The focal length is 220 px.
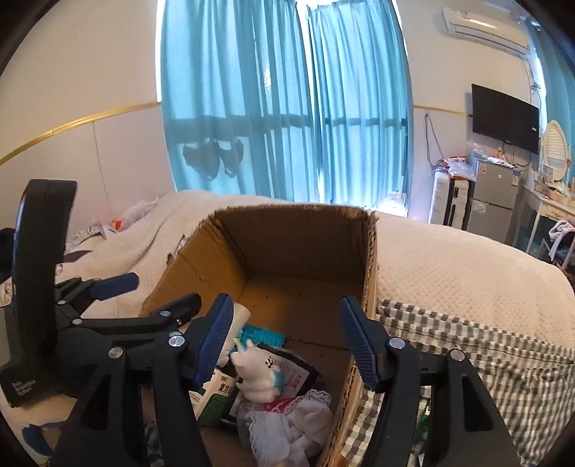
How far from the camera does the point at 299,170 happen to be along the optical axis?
1.901m

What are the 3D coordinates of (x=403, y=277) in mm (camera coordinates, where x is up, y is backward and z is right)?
(-57, -305, 179)

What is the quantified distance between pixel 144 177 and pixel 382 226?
2.884 feet

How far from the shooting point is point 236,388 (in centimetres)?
20.5

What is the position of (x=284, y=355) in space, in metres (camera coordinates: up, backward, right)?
(-0.124, -0.219, -0.003)

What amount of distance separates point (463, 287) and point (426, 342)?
120 millimetres

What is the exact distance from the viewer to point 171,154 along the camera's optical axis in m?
0.889

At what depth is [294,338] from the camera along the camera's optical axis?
279mm

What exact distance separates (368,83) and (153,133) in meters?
1.812

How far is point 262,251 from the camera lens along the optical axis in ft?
1.069

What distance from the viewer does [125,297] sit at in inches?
12.37

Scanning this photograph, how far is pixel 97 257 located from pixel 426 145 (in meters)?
2.111

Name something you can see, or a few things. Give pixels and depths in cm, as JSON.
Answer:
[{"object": "white lacy cloth", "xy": [306, 424], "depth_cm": 12.8}, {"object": "white animal figurine", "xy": [257, 377], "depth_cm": 18.6}, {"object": "dark sachet", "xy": [288, 370], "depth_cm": 21.4}]

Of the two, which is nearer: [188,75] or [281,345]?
[281,345]

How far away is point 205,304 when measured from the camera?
28.6cm

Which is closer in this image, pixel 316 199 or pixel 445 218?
pixel 445 218

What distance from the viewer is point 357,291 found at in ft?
0.976

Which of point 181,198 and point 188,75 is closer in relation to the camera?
point 181,198
